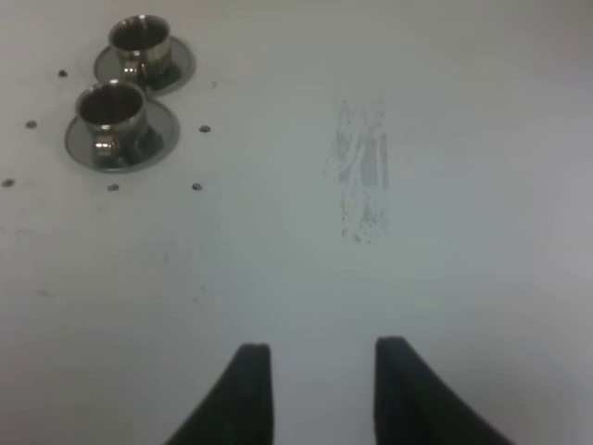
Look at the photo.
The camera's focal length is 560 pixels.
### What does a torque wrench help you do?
It helps you tighten a bolt or nut to a specific torque.

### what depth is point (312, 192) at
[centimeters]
44.4

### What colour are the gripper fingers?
Black or very dark

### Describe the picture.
Two shiny metal cups on saucers sit at the upper left of a scuffed white surface with small dark spots, and two dark gripper fingers show at the bottom.

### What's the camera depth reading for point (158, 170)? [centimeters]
46.3

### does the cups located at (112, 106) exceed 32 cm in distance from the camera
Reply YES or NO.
YES

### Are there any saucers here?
Yes, there are metal saucers on the white surface.

